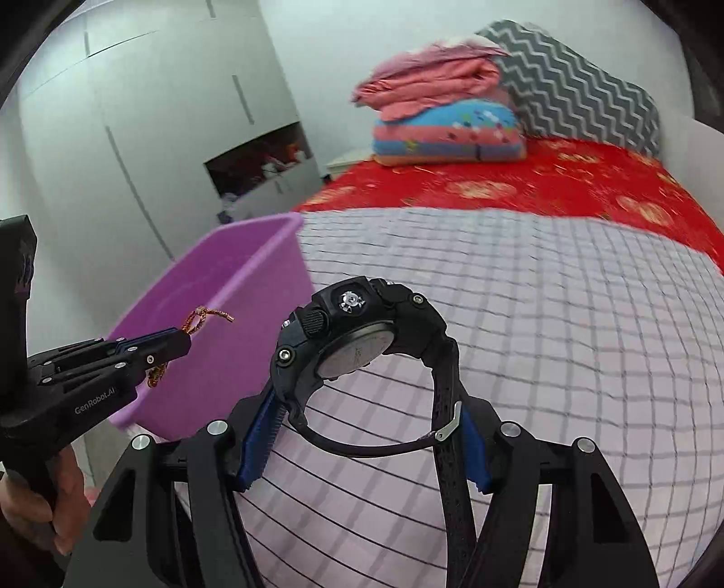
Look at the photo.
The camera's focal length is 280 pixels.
### Give the pixel coordinates of the bin.
column 235, row 290

### Tell me the distance from the viewpoint to the black sport watch at column 362, row 335. A rough figure will do. Tell me briefly.
The depth is 0.10 metres.

### Work out how far point column 285, row 484 is from the camera's viewpoint. A rough figure will do. Tell me briefly.
Close to 0.28 metres.

